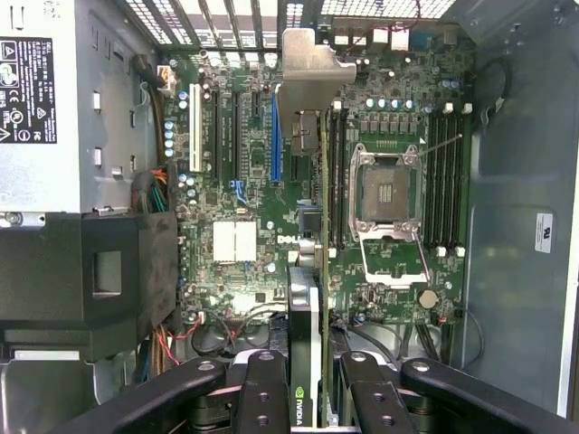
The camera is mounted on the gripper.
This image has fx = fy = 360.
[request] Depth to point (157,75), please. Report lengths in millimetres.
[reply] approximately 336 millimetres
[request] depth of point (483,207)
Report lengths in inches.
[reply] approximately 14.0 inches
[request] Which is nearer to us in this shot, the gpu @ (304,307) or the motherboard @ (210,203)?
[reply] the gpu
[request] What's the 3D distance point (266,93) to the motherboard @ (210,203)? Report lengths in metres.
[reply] approximately 0.127 metres
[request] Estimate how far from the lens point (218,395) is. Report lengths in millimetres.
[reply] approximately 92 millimetres
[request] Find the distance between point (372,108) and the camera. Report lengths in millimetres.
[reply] approximately 368 millimetres
